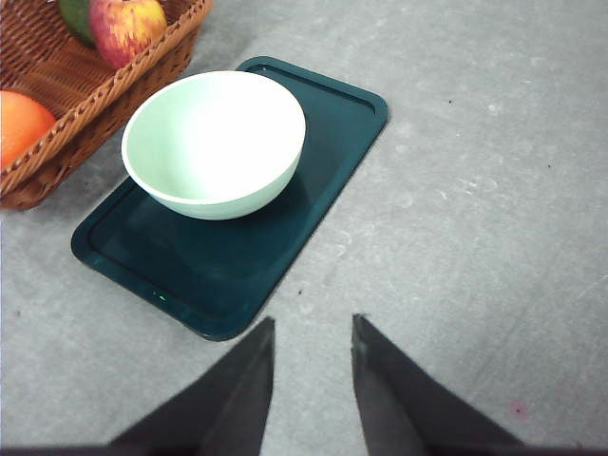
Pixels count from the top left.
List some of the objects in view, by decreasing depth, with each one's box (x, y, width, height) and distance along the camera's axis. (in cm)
- red yellow apple: [89, 0, 78, 68], 37.9 cm
- light green bowl: [122, 71, 184, 148], 37.0 cm
- brown wicker basket: [0, 0, 212, 209], 34.0 cm
- orange fruit: [0, 90, 55, 79], 33.7 cm
- dark green tray: [71, 57, 317, 283], 31.8 cm

